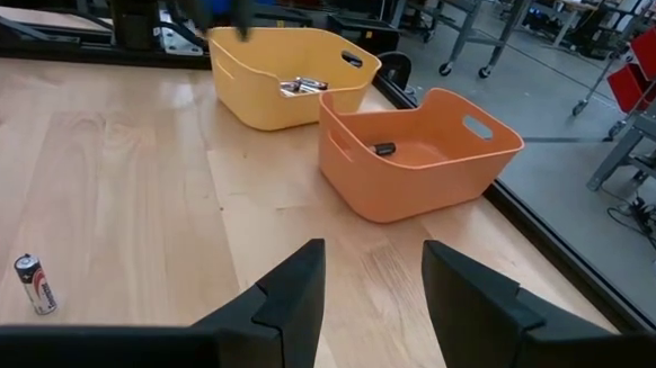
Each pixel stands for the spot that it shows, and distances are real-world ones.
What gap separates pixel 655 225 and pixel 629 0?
3.87m

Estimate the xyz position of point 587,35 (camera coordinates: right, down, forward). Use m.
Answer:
(3.514, -2.012, 4.806)

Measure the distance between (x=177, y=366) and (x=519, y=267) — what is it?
371mm

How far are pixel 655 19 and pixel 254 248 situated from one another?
4257mm

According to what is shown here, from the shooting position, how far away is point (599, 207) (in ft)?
7.23

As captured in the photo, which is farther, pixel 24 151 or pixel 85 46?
pixel 85 46

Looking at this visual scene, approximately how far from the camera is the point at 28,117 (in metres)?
0.37

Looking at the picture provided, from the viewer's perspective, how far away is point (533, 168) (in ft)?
8.03

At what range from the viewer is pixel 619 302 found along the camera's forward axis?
0.31m

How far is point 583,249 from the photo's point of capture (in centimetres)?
183.1

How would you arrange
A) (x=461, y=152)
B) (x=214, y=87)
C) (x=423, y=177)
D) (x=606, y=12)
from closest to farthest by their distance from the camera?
(x=423, y=177), (x=461, y=152), (x=214, y=87), (x=606, y=12)

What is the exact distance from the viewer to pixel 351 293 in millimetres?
282

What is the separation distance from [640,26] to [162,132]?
4.32 metres

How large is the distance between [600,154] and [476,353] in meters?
3.56

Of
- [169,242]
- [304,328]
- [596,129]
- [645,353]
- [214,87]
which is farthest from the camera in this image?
[596,129]

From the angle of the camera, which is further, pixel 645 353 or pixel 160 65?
pixel 160 65

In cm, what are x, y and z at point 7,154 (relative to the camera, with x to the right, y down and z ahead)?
(-27.5, -2.5, 32.3)

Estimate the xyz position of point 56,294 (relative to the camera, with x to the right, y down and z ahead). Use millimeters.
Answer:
(-171, 70, 236)

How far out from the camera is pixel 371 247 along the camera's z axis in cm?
32.6

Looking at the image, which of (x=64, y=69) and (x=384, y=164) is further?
(x=64, y=69)

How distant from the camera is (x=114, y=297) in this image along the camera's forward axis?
0.793 feet

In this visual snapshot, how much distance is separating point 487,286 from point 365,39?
252.1cm

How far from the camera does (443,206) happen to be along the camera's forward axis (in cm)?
38.0
